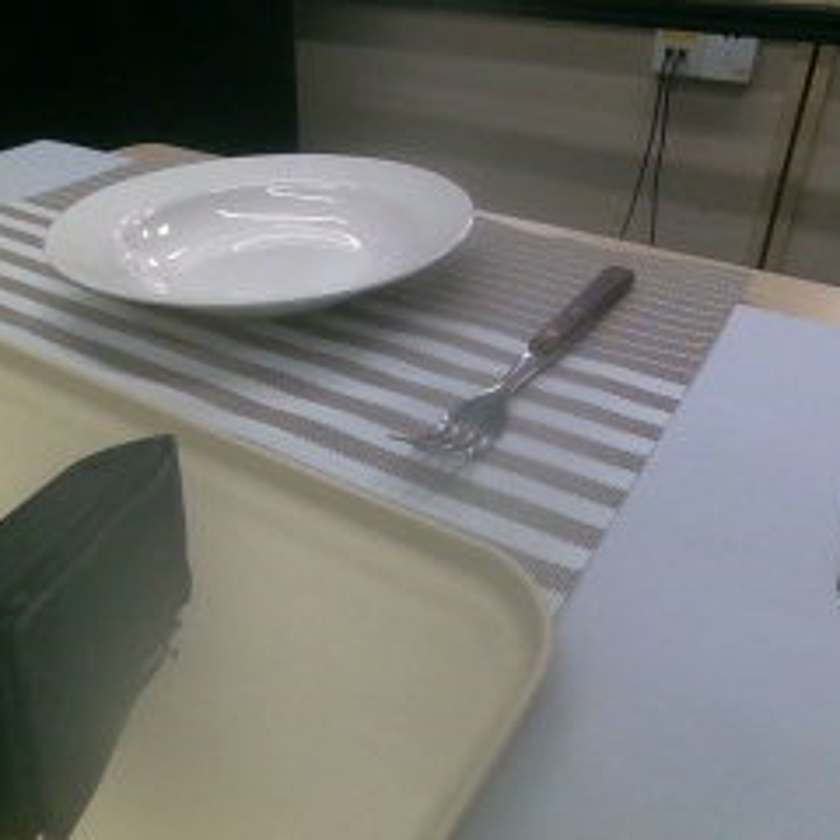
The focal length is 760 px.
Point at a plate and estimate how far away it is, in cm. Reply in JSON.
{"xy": [271, 236], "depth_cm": 43.0}
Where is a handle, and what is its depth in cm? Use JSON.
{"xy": [610, 285], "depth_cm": 37.8}
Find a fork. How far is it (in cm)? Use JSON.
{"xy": [467, 432], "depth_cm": 29.1}
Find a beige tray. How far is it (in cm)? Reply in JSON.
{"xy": [327, 715], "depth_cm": 18.6}
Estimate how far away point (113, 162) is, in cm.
57.2
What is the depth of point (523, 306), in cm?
38.0
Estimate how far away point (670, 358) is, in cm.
33.8
